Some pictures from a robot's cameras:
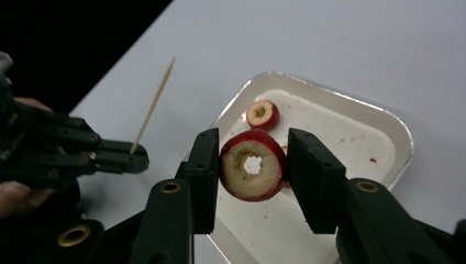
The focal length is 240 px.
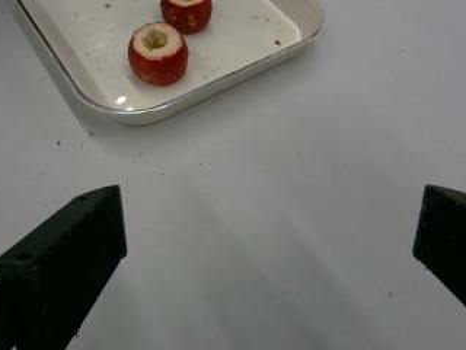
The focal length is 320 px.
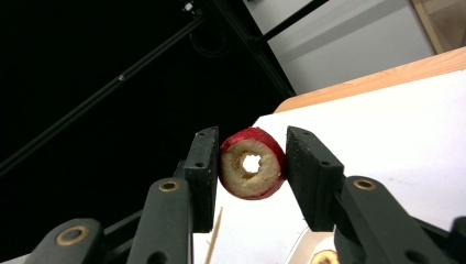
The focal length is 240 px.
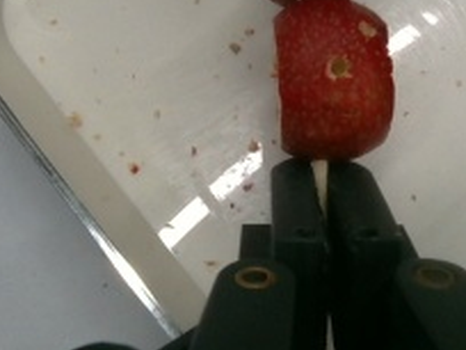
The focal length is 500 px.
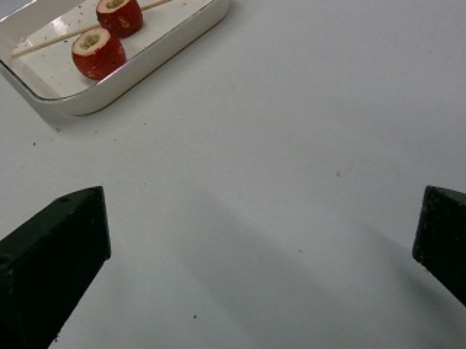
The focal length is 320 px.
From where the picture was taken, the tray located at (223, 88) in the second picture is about 169mm away.
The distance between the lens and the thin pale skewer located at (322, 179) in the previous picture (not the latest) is 93mm.
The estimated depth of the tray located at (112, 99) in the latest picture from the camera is 183mm.
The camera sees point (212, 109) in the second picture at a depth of 171mm.
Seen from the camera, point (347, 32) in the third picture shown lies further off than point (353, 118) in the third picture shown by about 1140mm.
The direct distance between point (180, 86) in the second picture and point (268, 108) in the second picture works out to 50mm.
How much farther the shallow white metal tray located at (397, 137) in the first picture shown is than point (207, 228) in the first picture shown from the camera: 86mm.
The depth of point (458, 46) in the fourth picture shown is 123mm.
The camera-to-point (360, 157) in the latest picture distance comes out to 132mm.
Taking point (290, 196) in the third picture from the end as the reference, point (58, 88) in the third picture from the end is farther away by 749mm.
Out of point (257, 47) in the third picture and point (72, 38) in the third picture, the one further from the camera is point (257, 47) in the third picture.
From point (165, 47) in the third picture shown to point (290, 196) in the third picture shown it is 1260mm.
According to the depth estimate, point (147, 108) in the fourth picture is 120mm from the camera.
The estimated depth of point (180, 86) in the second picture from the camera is 172mm.
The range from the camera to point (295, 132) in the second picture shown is 170mm.
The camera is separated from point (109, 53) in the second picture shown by 178mm.
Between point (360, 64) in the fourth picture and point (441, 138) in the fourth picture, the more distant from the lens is point (441, 138) in the fourth picture.
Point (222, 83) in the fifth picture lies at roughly 177mm from the camera.
